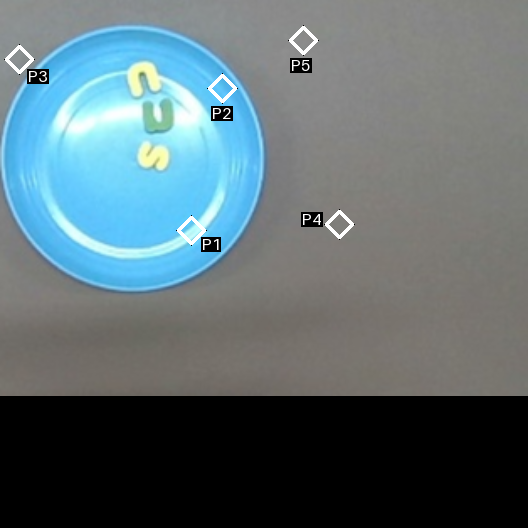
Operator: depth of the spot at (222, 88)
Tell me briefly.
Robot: Somewhere near 55.6cm.
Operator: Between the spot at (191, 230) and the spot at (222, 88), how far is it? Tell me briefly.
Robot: I get 11.1cm.
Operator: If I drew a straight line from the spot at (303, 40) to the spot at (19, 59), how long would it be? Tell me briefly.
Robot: Estimated: 21.9cm.
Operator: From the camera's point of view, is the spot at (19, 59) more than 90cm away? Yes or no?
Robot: no
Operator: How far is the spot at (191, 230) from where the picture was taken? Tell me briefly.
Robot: Approximately 56.5cm.
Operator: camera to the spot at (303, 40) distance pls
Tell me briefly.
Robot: That's 58.2cm.
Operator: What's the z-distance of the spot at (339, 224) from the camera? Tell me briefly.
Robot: The spot at (339, 224) sits about 59.4cm away.
